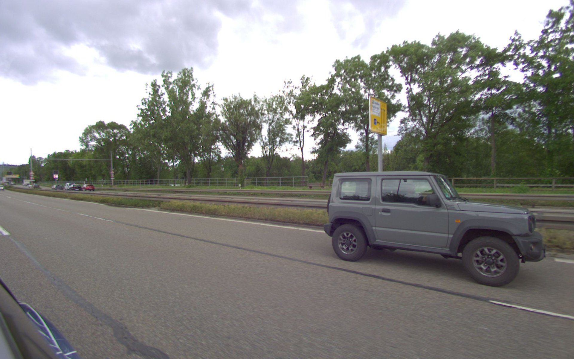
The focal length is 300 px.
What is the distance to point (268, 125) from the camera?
4248 centimetres

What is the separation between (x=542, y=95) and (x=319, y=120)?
19879mm

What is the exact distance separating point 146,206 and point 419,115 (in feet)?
84.6

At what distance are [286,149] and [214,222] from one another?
32809 millimetres

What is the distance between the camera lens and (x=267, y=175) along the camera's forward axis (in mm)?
43198

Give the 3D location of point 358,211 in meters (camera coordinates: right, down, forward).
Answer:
(1.44, 0.60, 5.61)

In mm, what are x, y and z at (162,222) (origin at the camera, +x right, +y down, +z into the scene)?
(-4810, 1717, 11959)

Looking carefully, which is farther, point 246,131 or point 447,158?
point 246,131

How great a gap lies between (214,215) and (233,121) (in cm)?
2226

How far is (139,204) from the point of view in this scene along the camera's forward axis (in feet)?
64.6

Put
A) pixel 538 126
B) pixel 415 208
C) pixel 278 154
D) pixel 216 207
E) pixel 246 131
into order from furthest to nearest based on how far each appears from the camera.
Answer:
pixel 278 154
pixel 246 131
pixel 538 126
pixel 216 207
pixel 415 208

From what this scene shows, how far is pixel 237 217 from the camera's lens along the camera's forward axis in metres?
12.8

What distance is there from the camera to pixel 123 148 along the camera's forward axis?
76907 mm

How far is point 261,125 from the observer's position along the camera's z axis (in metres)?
37.5

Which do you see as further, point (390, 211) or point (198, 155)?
point (198, 155)

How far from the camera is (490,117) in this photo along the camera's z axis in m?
25.8

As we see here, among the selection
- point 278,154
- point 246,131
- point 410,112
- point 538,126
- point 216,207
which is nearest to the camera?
point 216,207

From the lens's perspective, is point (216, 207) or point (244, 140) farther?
point (244, 140)

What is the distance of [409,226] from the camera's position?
534 centimetres

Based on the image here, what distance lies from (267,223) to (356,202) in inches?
242

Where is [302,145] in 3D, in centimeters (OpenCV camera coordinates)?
(241, -401, 3703)

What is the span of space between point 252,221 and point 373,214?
7206 millimetres

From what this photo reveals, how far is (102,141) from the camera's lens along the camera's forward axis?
6337 cm
